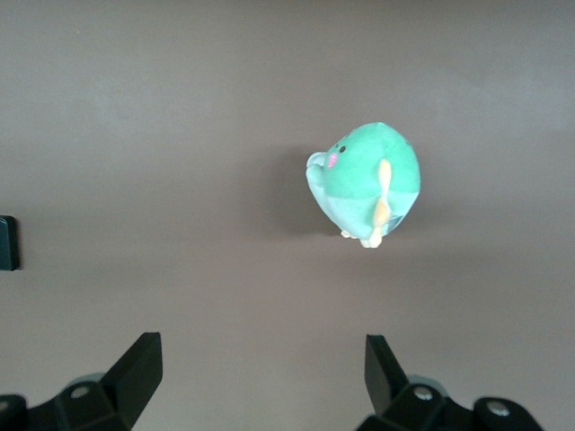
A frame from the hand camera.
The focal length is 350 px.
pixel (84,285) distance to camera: 54.2 centimetres
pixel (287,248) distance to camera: 53.8 centimetres
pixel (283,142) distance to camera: 50.7 centimetres
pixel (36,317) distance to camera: 55.0 centimetres
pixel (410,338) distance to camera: 57.2 centimetres
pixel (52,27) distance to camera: 46.9 centimetres
